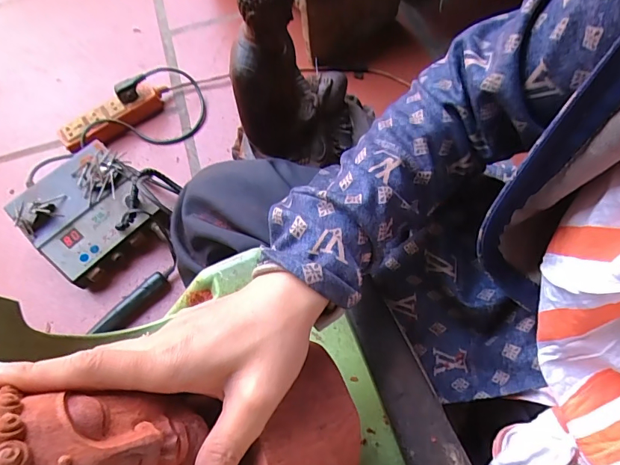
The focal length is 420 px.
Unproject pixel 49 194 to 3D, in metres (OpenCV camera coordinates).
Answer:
(-0.392, -0.057, 0.634)

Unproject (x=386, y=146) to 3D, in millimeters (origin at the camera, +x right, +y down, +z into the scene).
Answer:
(53, -59, 289)

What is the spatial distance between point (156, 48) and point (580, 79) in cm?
82.5

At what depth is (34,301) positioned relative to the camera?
0.65 meters

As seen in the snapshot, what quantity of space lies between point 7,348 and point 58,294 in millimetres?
418

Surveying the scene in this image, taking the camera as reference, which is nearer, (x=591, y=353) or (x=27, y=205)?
(x=591, y=353)

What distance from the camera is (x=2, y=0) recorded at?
0.92m

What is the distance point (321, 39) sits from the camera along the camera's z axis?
76.6 centimetres

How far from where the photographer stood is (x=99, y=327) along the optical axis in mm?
602

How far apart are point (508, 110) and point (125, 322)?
569mm

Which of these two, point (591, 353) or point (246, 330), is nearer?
point (246, 330)

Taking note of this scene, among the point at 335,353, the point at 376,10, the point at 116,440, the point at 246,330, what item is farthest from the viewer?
the point at 376,10

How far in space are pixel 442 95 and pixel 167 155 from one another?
58.2 cm

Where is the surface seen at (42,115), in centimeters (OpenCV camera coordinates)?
(-50.7, -22.2, 79.7)

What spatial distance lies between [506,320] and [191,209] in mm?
319

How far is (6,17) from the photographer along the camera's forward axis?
89.6cm

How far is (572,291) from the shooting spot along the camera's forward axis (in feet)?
0.72

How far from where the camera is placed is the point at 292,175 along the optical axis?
1.466 feet

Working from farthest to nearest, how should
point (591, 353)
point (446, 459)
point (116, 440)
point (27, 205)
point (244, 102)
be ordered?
point (27, 205) > point (244, 102) > point (446, 459) > point (591, 353) > point (116, 440)

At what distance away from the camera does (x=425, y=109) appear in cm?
29.5

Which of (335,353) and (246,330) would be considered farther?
(335,353)

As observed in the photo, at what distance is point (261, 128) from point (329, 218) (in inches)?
10.64

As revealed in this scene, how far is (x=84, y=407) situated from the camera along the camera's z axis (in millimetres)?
183
